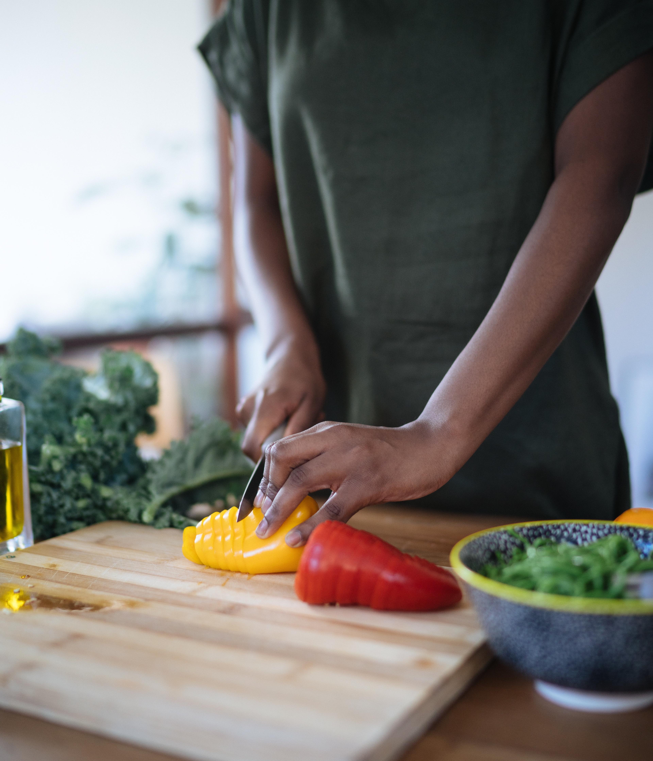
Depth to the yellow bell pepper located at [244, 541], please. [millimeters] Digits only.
779
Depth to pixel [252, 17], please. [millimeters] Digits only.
1048
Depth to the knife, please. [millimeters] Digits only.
827
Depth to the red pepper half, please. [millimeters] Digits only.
711
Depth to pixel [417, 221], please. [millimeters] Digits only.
979
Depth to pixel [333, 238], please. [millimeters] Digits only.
1030
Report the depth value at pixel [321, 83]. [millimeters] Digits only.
987
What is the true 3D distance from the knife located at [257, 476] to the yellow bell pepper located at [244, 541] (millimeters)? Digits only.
64
